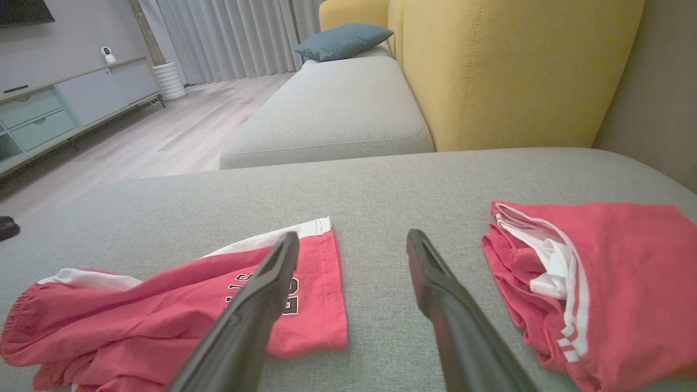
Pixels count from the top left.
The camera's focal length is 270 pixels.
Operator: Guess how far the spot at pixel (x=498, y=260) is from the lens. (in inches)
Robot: Approximately 9.7 in
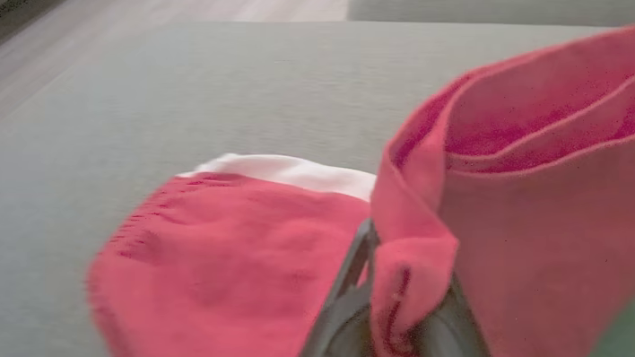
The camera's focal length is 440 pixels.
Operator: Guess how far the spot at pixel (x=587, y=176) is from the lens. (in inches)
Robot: Approximately 4.3 in
